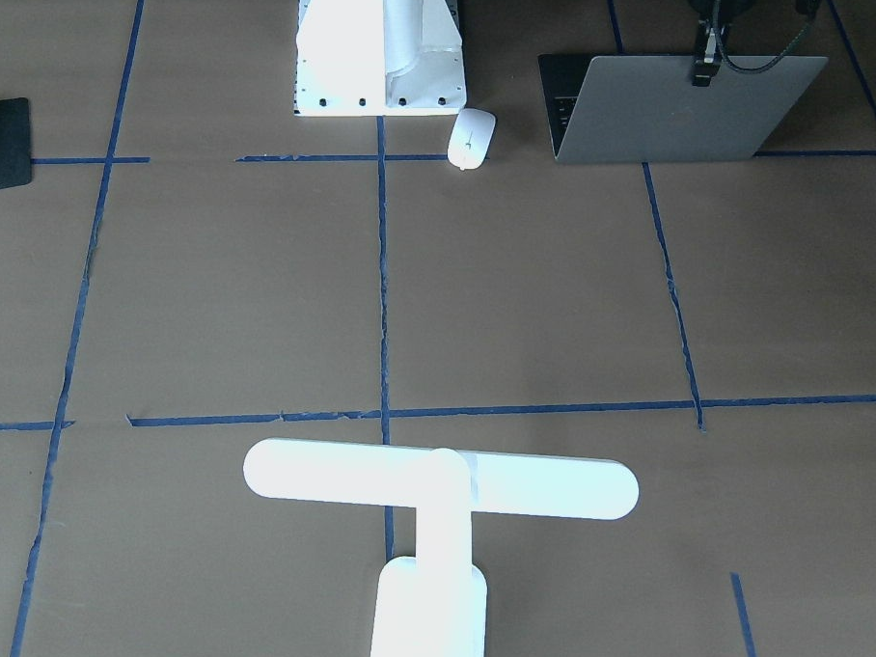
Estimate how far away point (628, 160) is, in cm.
100.3
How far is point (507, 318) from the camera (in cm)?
89.7
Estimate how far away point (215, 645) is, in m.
0.722
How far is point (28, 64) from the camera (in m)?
1.047
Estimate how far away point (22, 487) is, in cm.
78.0
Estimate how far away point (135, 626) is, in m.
0.726
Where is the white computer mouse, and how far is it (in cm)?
(471, 135), 99.2 cm
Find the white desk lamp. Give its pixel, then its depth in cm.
(429, 611), 42.3 cm
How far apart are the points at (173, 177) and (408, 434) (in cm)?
51.4
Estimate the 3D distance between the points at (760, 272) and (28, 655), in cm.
102.3
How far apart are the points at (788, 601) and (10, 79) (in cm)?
129.4
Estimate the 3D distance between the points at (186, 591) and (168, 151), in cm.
61.6
